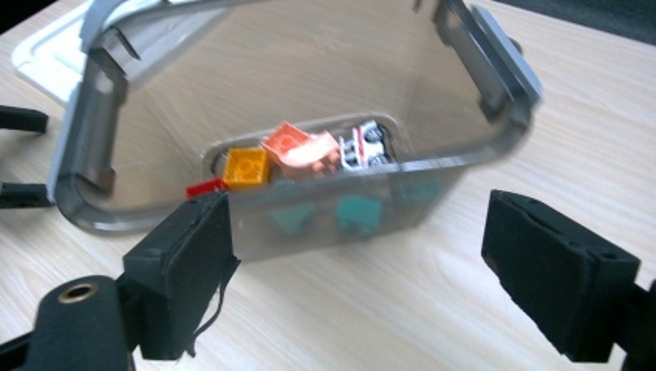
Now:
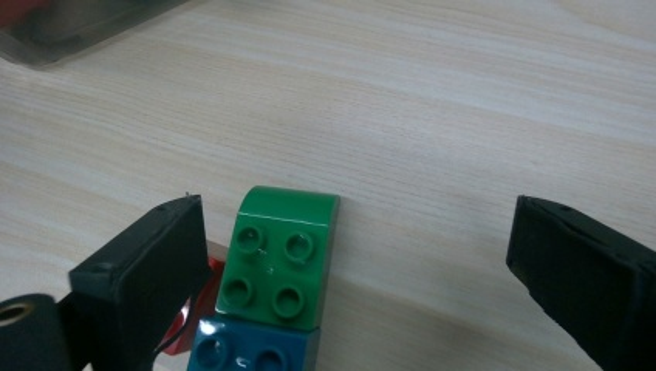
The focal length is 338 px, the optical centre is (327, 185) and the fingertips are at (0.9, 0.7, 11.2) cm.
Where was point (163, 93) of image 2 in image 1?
[290, 310]
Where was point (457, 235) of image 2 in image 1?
out of view
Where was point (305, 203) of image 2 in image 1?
out of view
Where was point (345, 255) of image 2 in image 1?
out of view
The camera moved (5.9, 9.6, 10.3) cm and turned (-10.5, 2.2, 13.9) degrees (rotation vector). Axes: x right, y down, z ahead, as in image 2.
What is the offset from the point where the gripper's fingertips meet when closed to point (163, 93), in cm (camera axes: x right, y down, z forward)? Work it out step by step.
In image 1: (290, 310)
Lens distortion: small
With the camera's turn undone = (290, 310) rotated by (10.5, -2.2, -13.9) degrees = (302, 251)
Disparity in y = 251 - 93 = 158 px
Pixels from centre = 251 - 185 = 66 px
Depth = (focal length × move down - pixels from centre × move ahead) / disparity = (338 × 9.6 - 66 × 10.3) / 158 = (3244.8 - 679.8) / 158 = 2565 / 158 = 16.2 cm
Right of the camera = (x - centre x) × depth / focal length = (163 - 327) × 16.2 / 338 = -7.9 cm
Down from the camera = (y - centre y) × depth / focal length = (93 - 185) × 16.2 / 338 = -4.4 cm
From the fingertips = (right, down, depth) - fingertips = (-7.9, -4.4, 16.2) - (0.9, 0.7, 11.2) = (-8.8, -5.1, 5.0) cm
Is that point where the fingertips would close? no
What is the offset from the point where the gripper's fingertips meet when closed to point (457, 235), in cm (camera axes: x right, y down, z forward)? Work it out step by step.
In image 1: out of view, so can't triangulate
Estimated depth ≈ 12.3 cm
Right of the camera = (x - centre x) × depth / focal length = (457 - 327) × 12.3 / 338 = 4.7 cm
Down from the camera = (y - centre y) × depth / focal length = (235 - 185) × 12.3 / 338 = 1.8 cm
From the fingertips = (right, down, depth) - fingertips = (4.7, 1.8, 12.3) - (0.9, 0.7, 11.2) = (3.8, 1.1, 1.1) cm
Is that point where the fingertips would close? maybe
